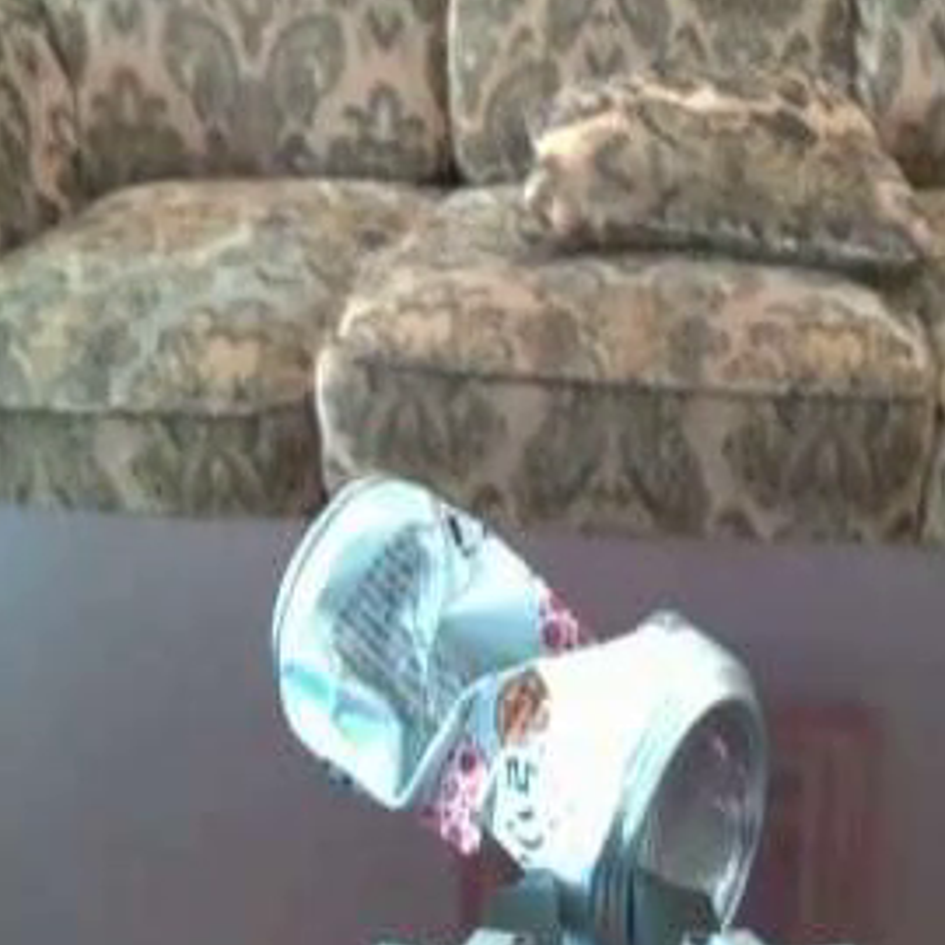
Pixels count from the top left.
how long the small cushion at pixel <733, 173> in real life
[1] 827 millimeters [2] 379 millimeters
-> 2
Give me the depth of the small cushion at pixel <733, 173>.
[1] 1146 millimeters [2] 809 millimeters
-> 1
